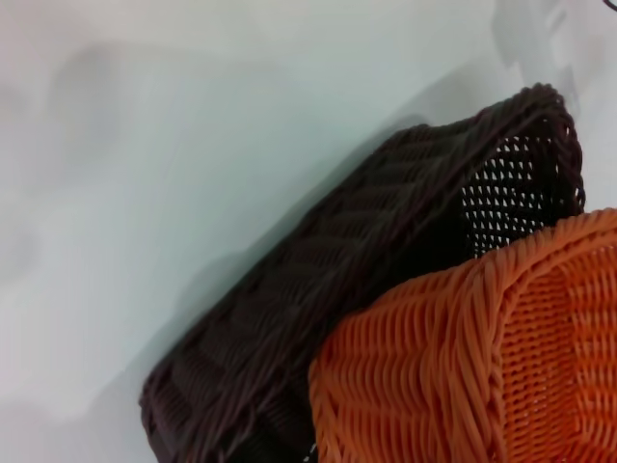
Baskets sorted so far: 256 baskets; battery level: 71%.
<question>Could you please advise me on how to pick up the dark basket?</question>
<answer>Lift away the basket overlapping it first, then grip the dark one gently by its rim.</answer>
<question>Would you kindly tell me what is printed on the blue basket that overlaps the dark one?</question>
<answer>That basket is orange, not blue.</answer>
<question>Find the depth of the brown basket at (x=318, y=300). (Unit: mm) Roughly is fine. Say it as you would aloud.</question>
<answer>Two hundred thirty-eight millimetres.</answer>
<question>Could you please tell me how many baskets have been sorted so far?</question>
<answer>So far, 256 baskets have been sorted.</answer>
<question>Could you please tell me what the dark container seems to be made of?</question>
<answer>Woven wicker or plastic strands.</answer>
